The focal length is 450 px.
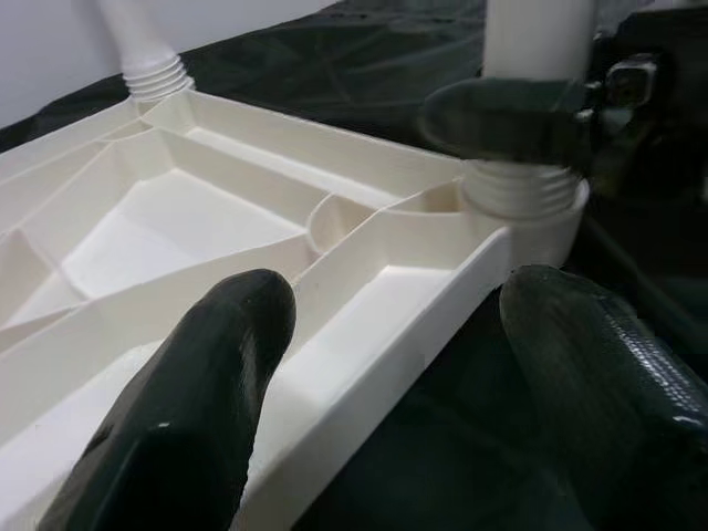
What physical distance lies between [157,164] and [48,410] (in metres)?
0.203

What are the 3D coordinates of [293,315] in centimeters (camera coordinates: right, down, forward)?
(-1.5, 1.2, 10.4)

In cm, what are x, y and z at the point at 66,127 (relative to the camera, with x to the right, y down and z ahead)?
(-20.0, -9.5, 30.7)

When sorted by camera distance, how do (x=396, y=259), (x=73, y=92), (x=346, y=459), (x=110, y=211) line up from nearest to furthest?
(x=346, y=459) → (x=396, y=259) → (x=110, y=211) → (x=73, y=92)

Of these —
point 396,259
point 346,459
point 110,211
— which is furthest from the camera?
point 110,211

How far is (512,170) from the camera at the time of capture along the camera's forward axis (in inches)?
6.31

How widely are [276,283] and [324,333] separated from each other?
91 millimetres

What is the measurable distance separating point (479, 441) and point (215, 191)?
227 mm

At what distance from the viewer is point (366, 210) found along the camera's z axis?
0.674 ft

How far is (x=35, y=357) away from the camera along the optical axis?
0.531 feet

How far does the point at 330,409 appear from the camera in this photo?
12.2 cm

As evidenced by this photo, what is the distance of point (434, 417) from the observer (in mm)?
149

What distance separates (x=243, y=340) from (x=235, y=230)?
0.191 meters

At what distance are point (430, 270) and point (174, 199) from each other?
0.188 metres

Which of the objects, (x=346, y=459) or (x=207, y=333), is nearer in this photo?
(x=207, y=333)

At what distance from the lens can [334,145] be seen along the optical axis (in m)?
0.274

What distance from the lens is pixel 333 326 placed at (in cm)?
18.3

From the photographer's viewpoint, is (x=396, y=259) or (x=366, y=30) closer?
(x=396, y=259)

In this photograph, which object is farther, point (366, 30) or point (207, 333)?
point (366, 30)

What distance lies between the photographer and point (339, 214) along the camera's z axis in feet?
0.713

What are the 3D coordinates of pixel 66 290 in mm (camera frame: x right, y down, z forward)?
(-152, 13, 233)

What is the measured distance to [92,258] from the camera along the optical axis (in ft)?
0.843

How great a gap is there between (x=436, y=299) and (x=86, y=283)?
7.51 inches
